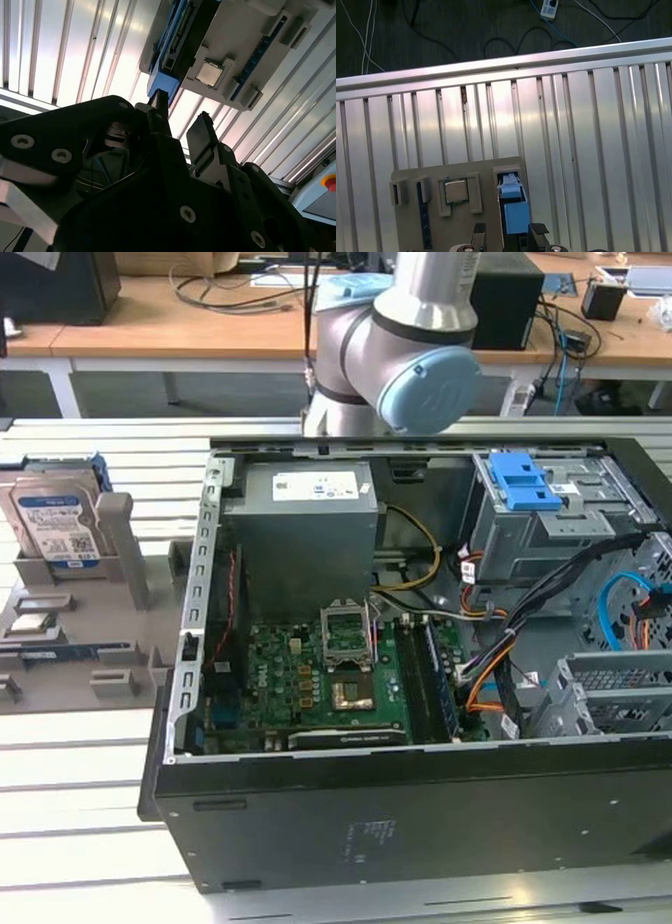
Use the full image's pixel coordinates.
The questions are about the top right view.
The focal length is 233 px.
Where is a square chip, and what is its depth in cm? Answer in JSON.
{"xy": [455, 190], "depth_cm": 34.5}
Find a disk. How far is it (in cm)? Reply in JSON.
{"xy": [514, 204], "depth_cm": 20.0}
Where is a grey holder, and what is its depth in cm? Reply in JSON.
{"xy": [406, 216], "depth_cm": 35.7}
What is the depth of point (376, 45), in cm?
126.3
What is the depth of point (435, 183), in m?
0.354
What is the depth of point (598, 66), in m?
0.358
